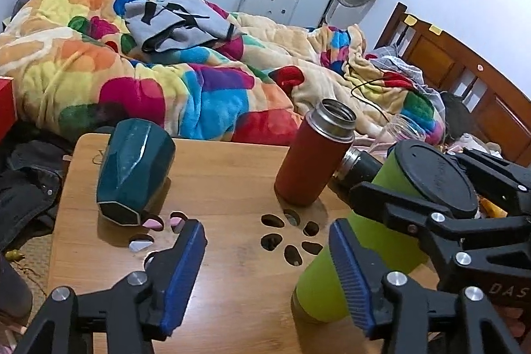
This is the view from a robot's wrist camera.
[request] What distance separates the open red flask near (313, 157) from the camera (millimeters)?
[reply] around 293 millimeters
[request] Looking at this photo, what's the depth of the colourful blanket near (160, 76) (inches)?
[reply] around 19.9 inches
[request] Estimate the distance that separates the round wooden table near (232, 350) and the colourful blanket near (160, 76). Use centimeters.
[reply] around 48.7 centimeters
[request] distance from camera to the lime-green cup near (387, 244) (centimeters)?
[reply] around 14.4 centimeters
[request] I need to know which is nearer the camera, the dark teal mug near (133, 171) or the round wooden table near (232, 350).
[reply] the round wooden table
